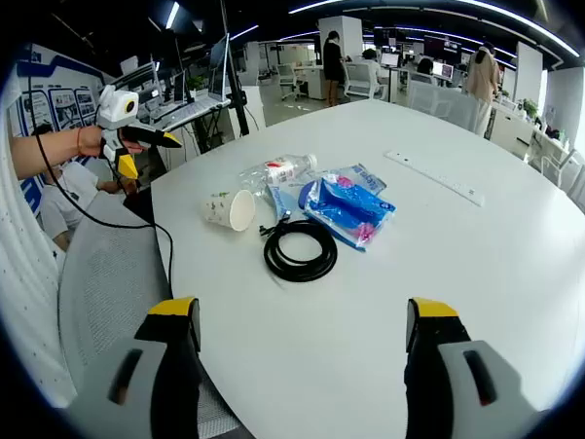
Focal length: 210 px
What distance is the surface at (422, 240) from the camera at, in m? 0.289m
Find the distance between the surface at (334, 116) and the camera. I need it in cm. 76.1cm
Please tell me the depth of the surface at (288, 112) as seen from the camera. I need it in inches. 132.0in
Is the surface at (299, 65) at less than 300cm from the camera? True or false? false
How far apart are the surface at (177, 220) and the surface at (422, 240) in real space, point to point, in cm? 48.2cm
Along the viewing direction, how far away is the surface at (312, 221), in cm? 34.3cm
